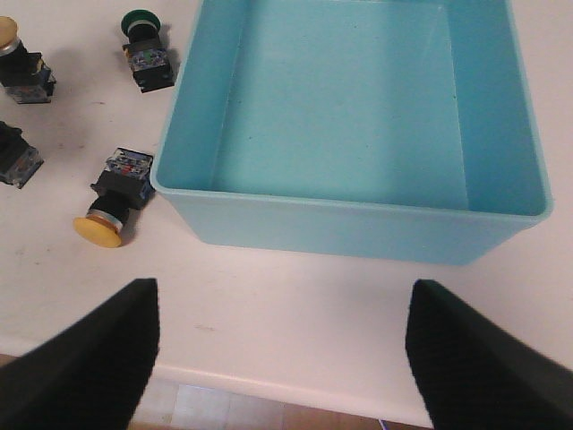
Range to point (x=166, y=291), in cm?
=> 34
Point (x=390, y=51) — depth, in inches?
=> 18
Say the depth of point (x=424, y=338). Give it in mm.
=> 106
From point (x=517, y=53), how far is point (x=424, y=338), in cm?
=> 27
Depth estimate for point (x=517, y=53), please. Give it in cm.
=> 31
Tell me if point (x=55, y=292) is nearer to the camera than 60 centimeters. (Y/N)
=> Y
